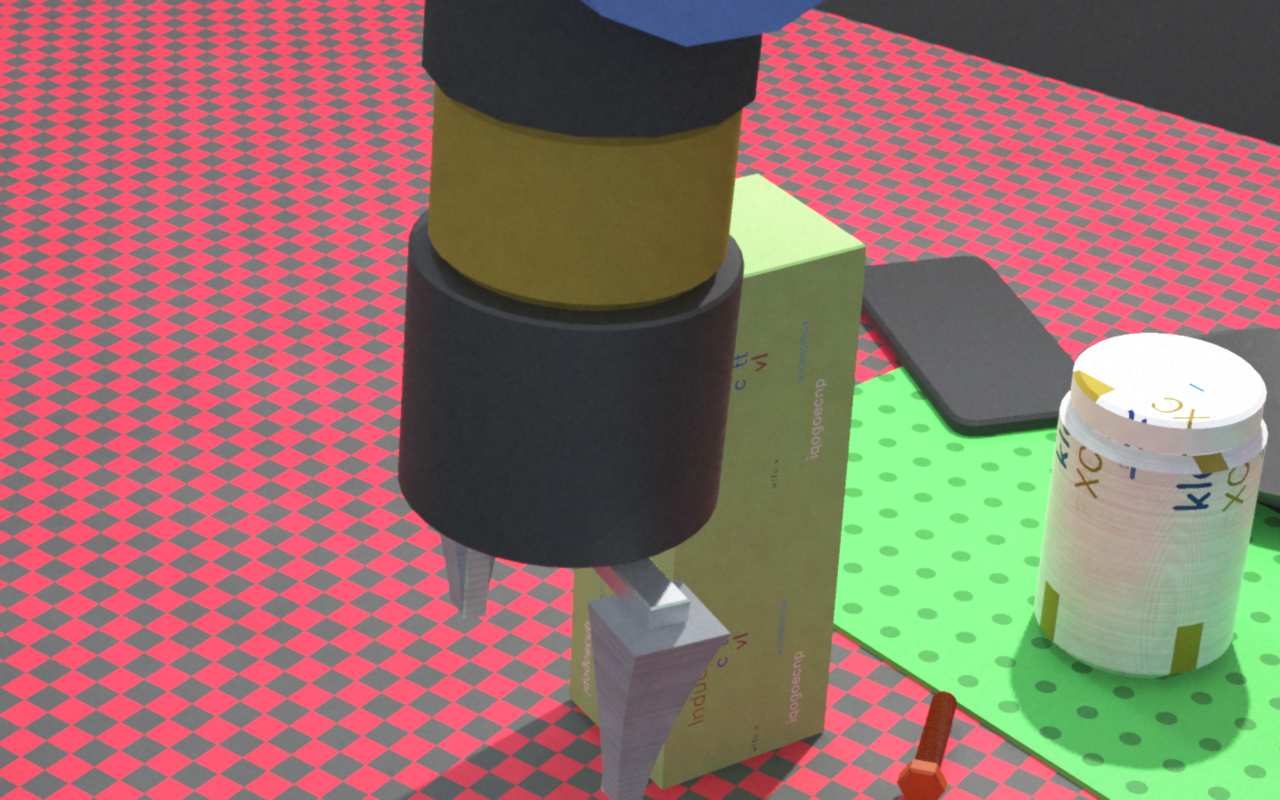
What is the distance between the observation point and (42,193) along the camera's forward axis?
143.4 cm

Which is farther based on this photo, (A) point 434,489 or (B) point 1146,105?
(B) point 1146,105

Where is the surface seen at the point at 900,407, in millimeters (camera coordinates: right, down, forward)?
(120, 3, 1266)

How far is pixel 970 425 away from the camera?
124.1 cm

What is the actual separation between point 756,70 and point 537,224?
0.179ft

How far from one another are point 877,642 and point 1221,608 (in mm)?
135

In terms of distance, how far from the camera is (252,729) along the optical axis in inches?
40.85

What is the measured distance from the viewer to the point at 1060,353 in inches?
51.20

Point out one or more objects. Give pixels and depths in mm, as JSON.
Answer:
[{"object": "phone", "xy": [968, 344], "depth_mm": 1305}]

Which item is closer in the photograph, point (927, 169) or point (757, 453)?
point (757, 453)

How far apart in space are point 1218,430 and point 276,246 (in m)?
0.546

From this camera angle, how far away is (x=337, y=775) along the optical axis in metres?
1.015

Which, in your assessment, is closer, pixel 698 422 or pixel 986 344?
pixel 698 422

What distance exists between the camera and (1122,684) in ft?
3.545

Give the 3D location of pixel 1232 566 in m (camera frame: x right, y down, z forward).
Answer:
(0.229, 0.064, 1.066)

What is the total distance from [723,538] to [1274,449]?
369mm

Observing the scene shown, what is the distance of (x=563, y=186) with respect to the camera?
55.0 centimetres

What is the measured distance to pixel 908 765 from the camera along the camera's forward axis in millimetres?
1012
